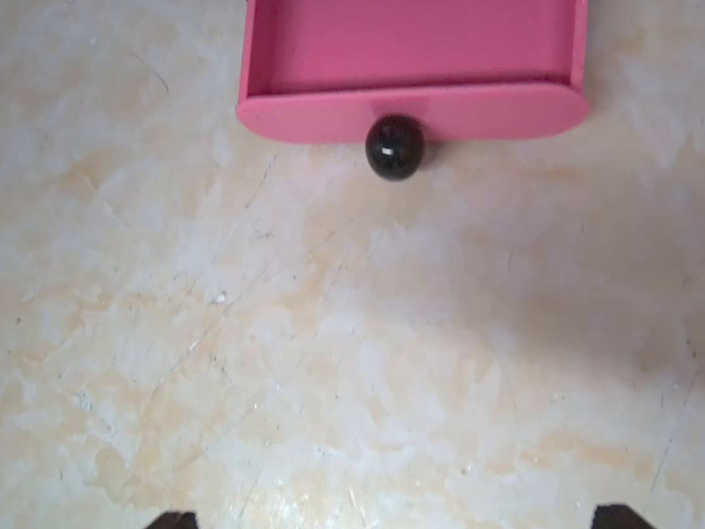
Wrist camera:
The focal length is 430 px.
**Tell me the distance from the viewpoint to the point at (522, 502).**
19.9 centimetres

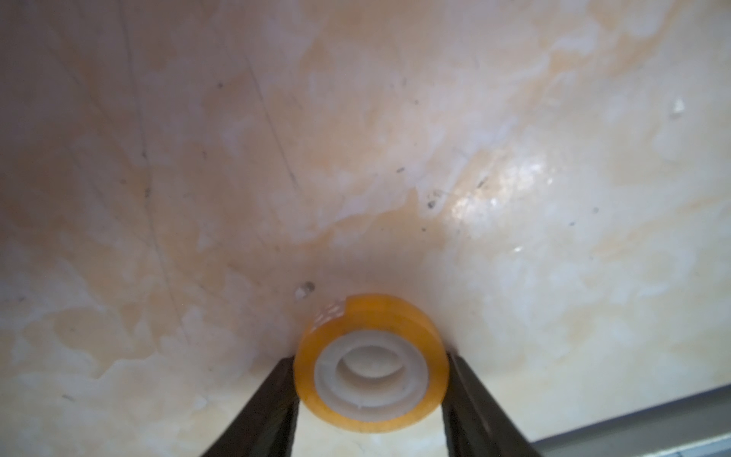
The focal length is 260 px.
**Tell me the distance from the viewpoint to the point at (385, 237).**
7.4 centimetres

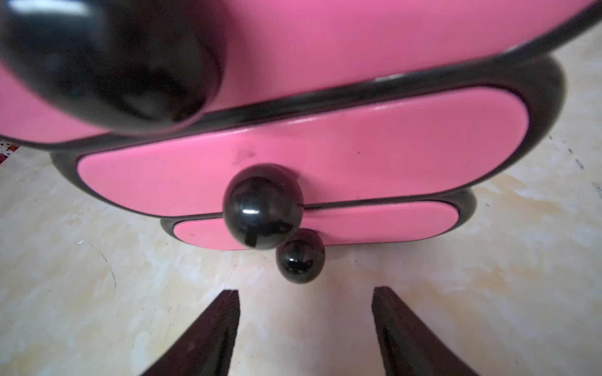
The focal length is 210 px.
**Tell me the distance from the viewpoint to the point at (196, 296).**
17.3 centimetres

